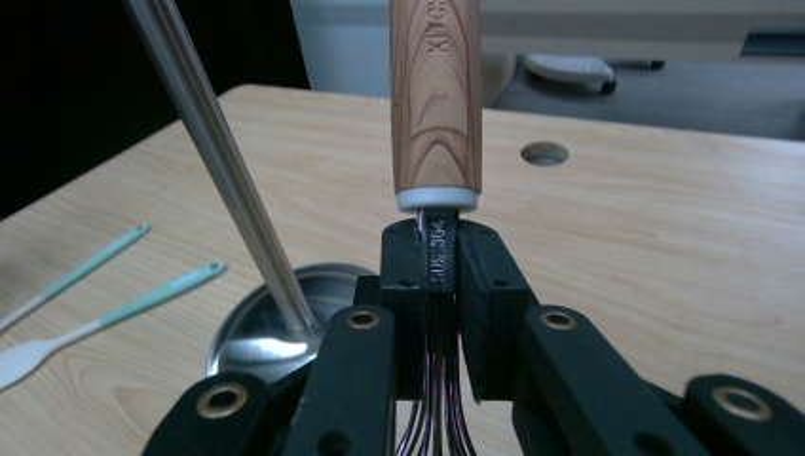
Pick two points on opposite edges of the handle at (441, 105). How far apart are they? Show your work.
Real size ≈ 2.2 cm
Opposite edges: (393, 105), (479, 105)
Apparent size = 479 − 393 = 86 px
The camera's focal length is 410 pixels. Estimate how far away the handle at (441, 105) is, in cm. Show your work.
Distance from the camera = focal length × real size ÷ apparent size = 410 × 2.2 ÷ 86 = 10.5 cm
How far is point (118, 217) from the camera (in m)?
0.459
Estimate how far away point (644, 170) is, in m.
0.399
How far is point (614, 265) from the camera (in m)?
0.315
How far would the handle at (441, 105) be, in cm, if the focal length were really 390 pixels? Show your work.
Distance from the camera = focal length × real size ÷ apparent size = 390 × 2.2 ÷ 86 = 10.0 cm
